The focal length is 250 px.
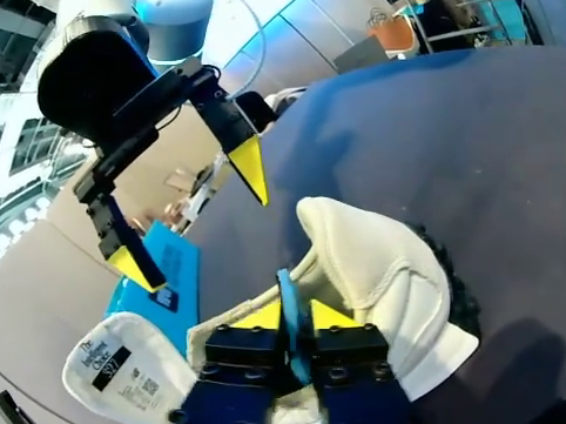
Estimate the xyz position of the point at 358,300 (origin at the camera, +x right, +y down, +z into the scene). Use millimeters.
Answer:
(27, 32, 83)

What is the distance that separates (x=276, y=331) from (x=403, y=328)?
0.050 metres

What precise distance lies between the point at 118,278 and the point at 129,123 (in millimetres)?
2294

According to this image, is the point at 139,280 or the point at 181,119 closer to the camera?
the point at 139,280

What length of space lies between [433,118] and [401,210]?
134 millimetres

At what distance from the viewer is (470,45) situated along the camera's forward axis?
4.299ft

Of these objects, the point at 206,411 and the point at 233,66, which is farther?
the point at 233,66

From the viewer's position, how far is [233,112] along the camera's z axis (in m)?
0.137

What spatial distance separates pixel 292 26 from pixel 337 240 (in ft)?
6.870

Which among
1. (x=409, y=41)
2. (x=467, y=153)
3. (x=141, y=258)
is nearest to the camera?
(x=141, y=258)

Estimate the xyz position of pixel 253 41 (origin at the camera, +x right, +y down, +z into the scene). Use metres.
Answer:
(-0.245, -1.276, 1.546)

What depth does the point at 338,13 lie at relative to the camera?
5.092 feet

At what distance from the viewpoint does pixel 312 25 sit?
1.549 metres

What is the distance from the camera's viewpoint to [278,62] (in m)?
1.762

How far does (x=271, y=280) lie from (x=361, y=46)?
139.7 centimetres

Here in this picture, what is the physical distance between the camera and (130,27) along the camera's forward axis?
0.140 meters

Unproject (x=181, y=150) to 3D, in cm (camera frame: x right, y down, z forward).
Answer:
(-92.3, -54.4, 207.0)

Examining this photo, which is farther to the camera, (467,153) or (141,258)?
(467,153)

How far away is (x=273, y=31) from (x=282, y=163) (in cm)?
168.7

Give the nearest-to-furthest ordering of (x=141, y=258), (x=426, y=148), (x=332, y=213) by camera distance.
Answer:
(x=332, y=213) → (x=141, y=258) → (x=426, y=148)

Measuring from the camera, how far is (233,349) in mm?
70

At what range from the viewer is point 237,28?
143.1 cm

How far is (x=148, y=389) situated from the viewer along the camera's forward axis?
0.107 meters
